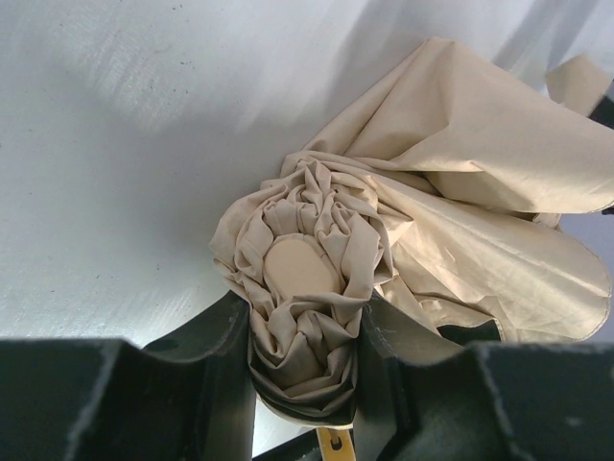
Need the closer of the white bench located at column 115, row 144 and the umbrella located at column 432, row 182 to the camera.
the white bench

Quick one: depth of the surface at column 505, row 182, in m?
0.16 m

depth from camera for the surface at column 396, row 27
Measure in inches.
6 in

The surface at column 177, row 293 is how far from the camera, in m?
0.13 m

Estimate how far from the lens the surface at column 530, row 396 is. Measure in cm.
3 cm

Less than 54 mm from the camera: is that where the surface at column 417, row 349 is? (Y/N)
N

